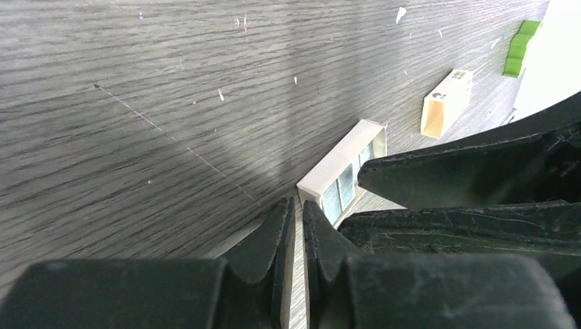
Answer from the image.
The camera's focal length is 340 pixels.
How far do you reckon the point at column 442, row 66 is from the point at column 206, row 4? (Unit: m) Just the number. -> 0.205
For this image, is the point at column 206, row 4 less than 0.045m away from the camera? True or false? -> false
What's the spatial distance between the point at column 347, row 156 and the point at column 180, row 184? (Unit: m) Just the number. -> 0.082
